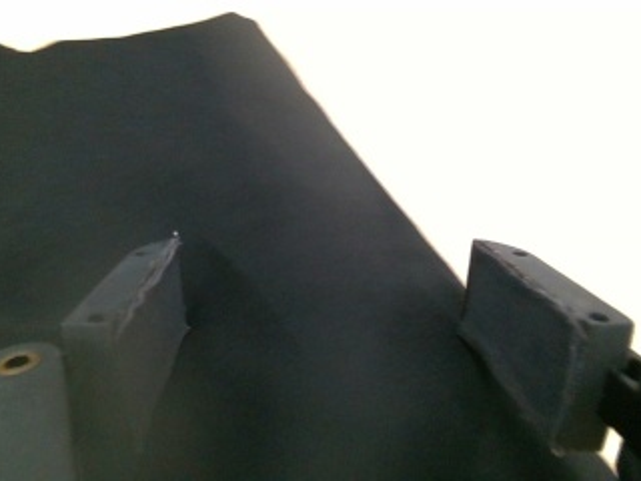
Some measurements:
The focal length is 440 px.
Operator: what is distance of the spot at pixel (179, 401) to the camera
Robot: About 102 millimetres
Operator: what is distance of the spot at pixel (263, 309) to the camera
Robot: About 120 millimetres
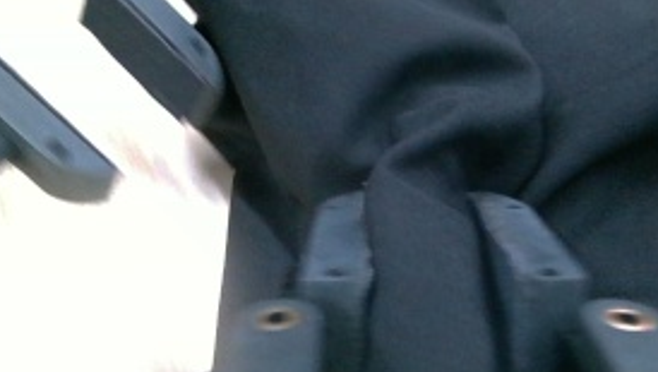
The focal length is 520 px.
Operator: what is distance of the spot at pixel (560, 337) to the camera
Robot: About 68 millimetres
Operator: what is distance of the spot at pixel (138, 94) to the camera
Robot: About 218 millimetres
